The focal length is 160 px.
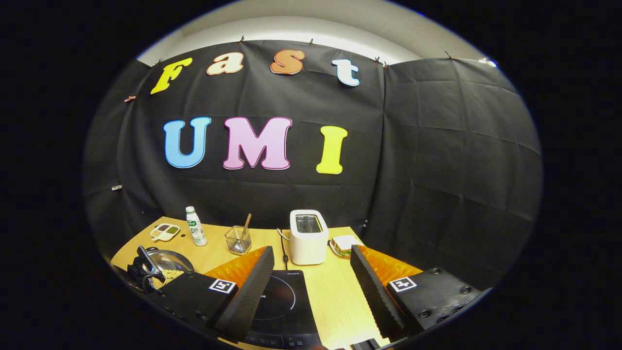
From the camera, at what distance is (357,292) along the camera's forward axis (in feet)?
1.109

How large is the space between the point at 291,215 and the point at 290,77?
2.876 ft

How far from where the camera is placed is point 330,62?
31.10 inches

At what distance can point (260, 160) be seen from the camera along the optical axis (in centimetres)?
80.8

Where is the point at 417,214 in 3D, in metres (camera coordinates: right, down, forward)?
(0.615, 0.235, 0.736)

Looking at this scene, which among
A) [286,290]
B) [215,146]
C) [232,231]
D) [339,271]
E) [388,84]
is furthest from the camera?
[388,84]

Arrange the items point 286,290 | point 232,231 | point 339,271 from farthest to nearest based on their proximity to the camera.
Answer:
point 232,231 → point 339,271 → point 286,290

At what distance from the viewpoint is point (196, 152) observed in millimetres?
695

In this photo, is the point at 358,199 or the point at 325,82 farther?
the point at 358,199

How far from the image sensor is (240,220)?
2.746ft

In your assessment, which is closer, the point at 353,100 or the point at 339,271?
the point at 339,271

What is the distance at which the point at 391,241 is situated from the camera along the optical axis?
2.821 feet

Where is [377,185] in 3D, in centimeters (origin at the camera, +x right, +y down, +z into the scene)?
(45.9, 5.1, 101.6)

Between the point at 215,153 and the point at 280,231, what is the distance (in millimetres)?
588

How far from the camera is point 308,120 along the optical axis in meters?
0.832

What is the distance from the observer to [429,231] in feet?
2.119

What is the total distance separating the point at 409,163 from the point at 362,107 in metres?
0.514

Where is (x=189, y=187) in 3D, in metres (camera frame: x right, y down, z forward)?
(-0.729, 0.056, 0.718)

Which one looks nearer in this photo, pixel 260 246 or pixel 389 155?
pixel 260 246

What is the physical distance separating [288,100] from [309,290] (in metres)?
0.996

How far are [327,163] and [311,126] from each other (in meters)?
0.266

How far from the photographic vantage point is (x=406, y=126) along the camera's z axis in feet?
2.689

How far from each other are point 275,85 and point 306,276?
1.054 metres
